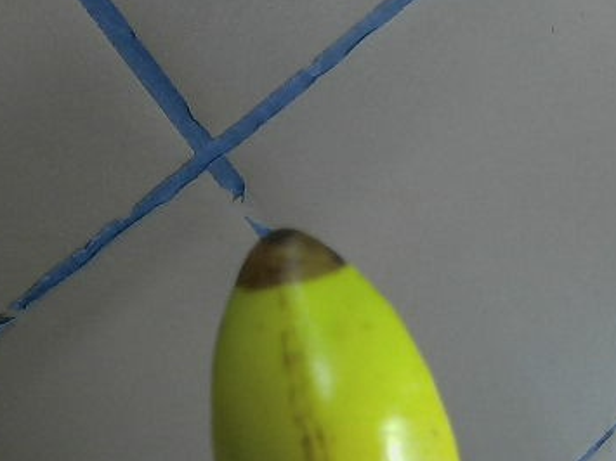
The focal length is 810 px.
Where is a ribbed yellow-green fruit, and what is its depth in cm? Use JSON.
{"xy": [334, 441], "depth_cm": 12.4}
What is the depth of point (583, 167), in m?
0.479
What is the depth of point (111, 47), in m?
0.321
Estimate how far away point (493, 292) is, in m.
0.479
